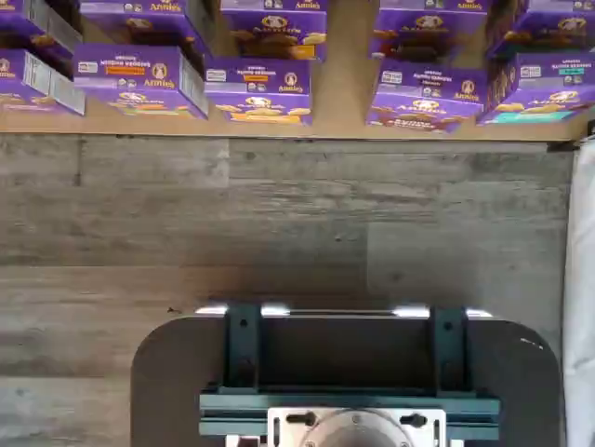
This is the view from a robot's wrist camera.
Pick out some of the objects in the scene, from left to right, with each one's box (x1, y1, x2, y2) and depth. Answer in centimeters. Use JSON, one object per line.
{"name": "purple snack box", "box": [0, 49, 86, 115], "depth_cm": 75.8}
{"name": "purple snack box", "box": [0, 0, 83, 74], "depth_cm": 77.9}
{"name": "purple snack box", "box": [74, 44, 208, 118], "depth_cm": 73.2}
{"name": "purple snack box", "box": [80, 0, 215, 59], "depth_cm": 75.9}
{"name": "purple snack box", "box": [205, 58, 312, 124], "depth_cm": 73.0}
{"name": "purple snack box", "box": [220, 0, 328, 61], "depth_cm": 78.6}
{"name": "purple snack box", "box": [367, 59, 486, 132], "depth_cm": 72.6}
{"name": "purple snack box", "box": [370, 0, 490, 60], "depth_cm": 79.0}
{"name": "purple snack box", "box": [478, 52, 595, 124], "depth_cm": 72.4}
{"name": "purple snack box", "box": [486, 0, 595, 58], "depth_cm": 77.3}

